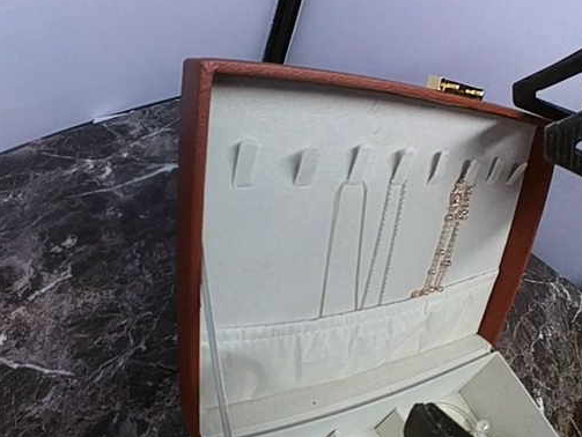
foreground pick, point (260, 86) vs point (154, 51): point (260, 86)
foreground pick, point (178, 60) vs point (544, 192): point (544, 192)
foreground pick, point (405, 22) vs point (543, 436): point (543, 436)
